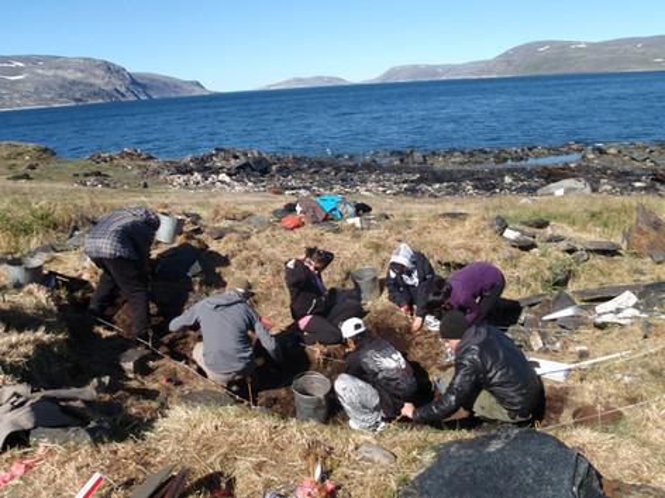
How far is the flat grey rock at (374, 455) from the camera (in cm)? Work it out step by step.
Endpoints: (357, 448), (396, 460)
True size ≈ 33.0 cm
Size in pixels = √((396 - 357)² + (460 - 448)²) = 41 px
Focal length ≈ 470 px
Depth = focal length · true size / size in pixels = 470 · 33.0 / 41 = 378.3 cm
